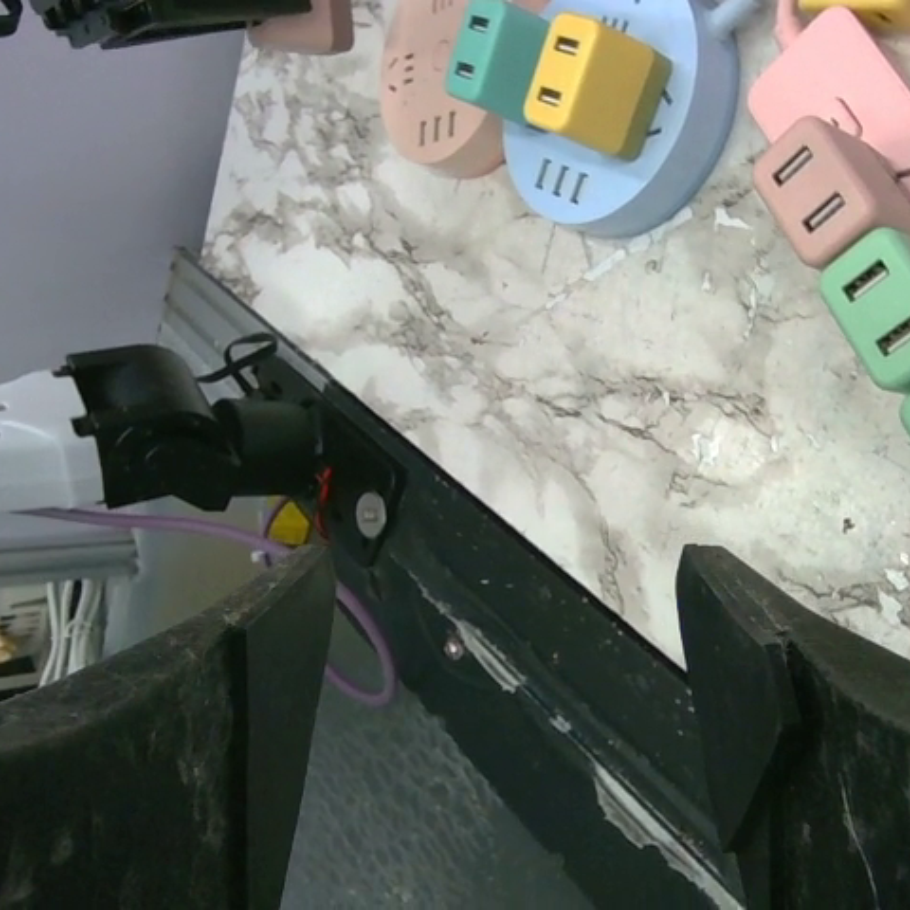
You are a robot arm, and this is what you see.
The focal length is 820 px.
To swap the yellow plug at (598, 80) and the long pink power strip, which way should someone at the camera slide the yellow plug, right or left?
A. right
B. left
A
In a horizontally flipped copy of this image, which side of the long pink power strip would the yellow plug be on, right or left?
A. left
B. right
B
